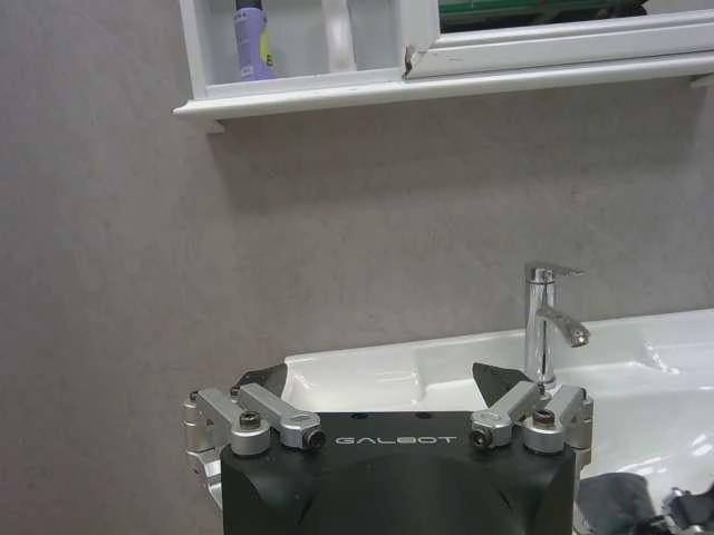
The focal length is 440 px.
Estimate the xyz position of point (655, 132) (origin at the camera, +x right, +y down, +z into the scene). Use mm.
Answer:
(470, -225, 691)

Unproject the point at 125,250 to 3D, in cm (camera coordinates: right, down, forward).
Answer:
(-36.8, -3.7, 68.8)

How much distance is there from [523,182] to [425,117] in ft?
0.611

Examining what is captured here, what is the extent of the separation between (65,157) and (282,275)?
37.5 cm

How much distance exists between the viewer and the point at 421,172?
684 mm

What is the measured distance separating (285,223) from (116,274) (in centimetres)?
28.1

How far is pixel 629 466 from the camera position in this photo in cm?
59.5

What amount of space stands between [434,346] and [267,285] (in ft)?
0.937

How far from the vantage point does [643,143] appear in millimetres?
693

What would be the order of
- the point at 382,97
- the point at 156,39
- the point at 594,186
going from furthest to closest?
the point at 594,186 > the point at 156,39 > the point at 382,97

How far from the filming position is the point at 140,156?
66.7cm

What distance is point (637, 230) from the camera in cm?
71.5

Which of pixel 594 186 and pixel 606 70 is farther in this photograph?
pixel 594 186

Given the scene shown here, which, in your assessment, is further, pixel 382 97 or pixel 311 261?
pixel 311 261

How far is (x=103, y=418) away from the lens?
0.731 m

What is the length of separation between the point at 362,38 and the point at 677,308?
68.1 cm

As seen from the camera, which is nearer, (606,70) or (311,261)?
(606,70)

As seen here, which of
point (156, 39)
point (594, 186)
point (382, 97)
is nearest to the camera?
point (382, 97)

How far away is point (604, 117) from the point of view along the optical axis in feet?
2.243

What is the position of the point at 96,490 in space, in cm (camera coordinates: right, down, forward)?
(-45.3, 37.5, 75.1)

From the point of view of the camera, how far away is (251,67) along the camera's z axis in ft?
1.866

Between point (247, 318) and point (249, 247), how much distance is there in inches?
4.50

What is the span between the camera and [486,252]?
0.709 metres
